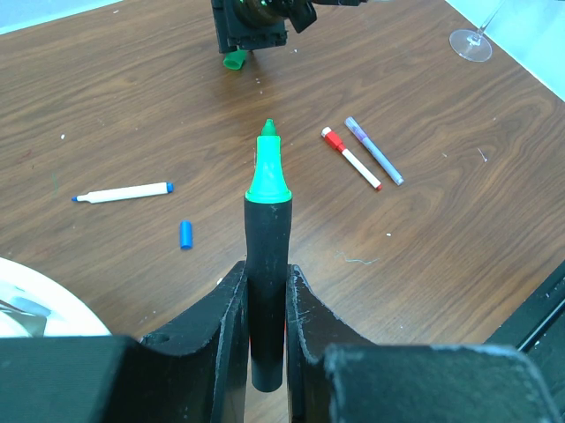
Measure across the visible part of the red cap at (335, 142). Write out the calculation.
Actual span: about 3.9 cm
Endpoints: (323, 130), (343, 150)
Span in pixels = sqrt((343 - 323)^2 + (150 - 130)^2) = 28 px
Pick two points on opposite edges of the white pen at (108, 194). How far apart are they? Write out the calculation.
Actual span: about 11.3 cm
Endpoints: (72, 200), (173, 186)
Span in pixels = sqrt((173 - 72)^2 + (200 - 186)^2) = 102 px
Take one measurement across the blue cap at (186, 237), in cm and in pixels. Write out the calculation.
Actual span: about 3.3 cm
Endpoints: (186, 220), (186, 248)
Span in pixels = 248 - 220 = 28 px
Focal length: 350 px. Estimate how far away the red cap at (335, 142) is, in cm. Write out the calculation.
Distance from the camera = focal length * actual span / span in pixels = 350 * 3.9 / 28 = 48.8 cm
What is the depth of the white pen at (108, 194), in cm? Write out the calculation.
Distance from the camera = focal length * actual span / span in pixels = 350 * 11.3 / 102 = 38.8 cm
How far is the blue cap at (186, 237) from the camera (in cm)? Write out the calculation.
Distance from the camera = focal length * actual span / span in pixels = 350 * 3.3 / 28 = 41.2 cm
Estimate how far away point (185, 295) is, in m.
0.37
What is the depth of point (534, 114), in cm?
56.0
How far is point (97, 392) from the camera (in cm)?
3.1
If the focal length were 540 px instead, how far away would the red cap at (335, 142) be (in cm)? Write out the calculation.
Distance from the camera = focal length * actual span / span in pixels = 540 * 3.9 / 28 = 75.2 cm
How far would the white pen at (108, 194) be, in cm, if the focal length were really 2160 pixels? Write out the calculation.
Distance from the camera = focal length * actual span / span in pixels = 2160 * 11.3 / 102 = 239.3 cm
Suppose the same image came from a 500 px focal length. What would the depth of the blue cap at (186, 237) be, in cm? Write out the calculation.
Distance from the camera = focal length * actual span / span in pixels = 500 * 3.3 / 28 = 58.9 cm
